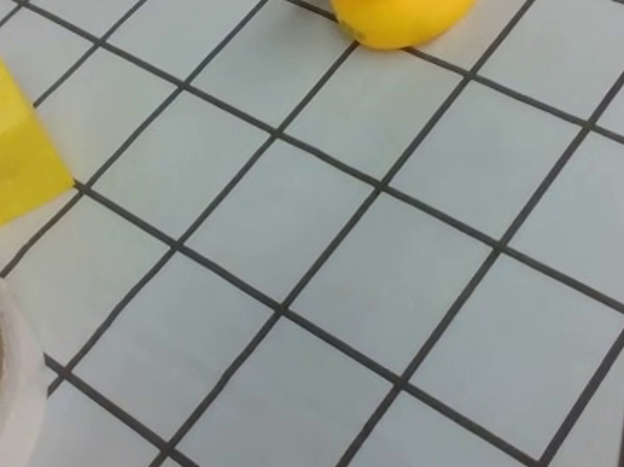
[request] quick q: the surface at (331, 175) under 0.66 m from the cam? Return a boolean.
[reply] True
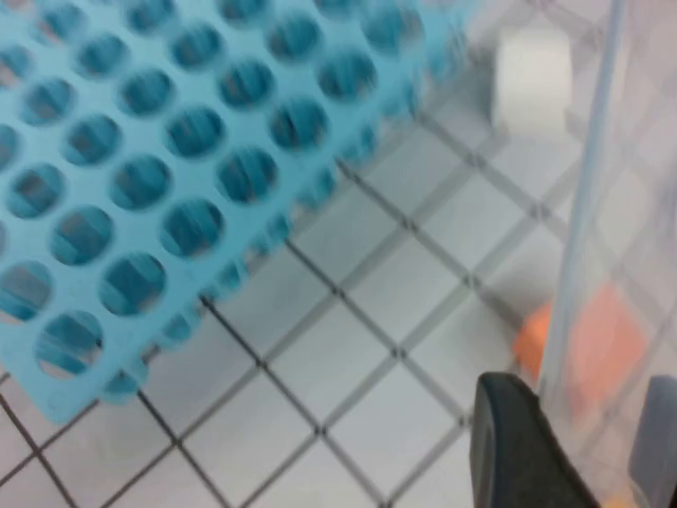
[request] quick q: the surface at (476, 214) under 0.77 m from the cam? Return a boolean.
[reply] True
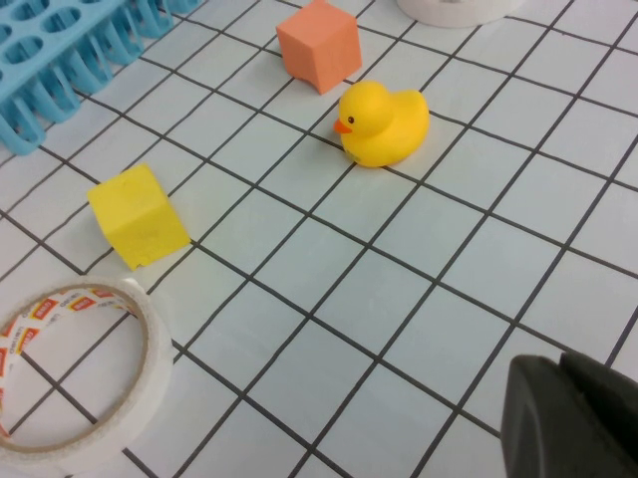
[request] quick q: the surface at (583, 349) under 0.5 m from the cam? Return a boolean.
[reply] True
